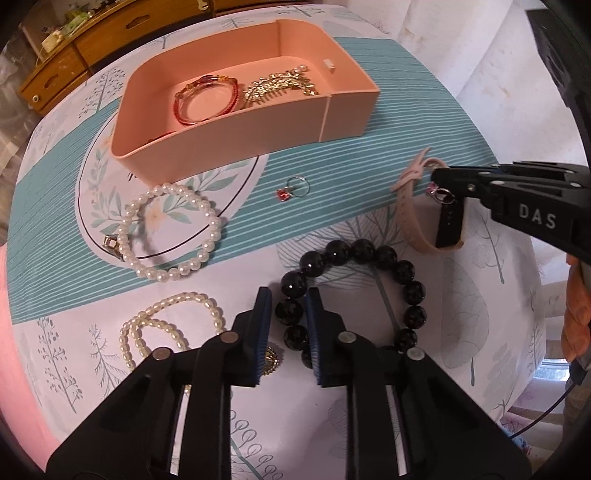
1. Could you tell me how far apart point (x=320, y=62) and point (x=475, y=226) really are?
20.2 centimeters
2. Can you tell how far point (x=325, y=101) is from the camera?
11.7 centimeters
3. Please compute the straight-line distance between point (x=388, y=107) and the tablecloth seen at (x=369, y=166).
7.8 centimeters
